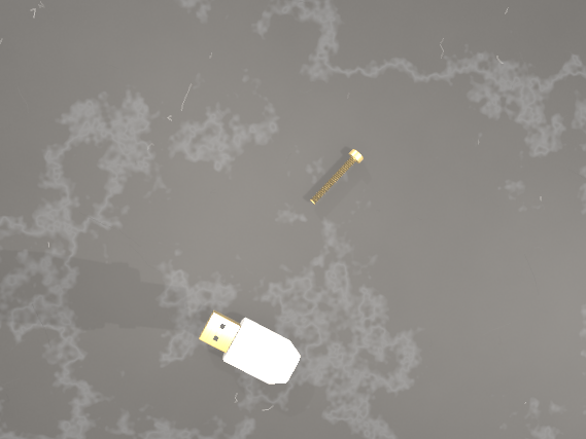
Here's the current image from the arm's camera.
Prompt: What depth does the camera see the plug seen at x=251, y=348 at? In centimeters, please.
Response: 25.5 cm.

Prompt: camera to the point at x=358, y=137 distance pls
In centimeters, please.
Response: 26.3 cm.

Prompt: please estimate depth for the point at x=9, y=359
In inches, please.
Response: 10.0 in.

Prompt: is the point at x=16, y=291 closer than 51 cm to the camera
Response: Yes.

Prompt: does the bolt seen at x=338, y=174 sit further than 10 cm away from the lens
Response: Yes.

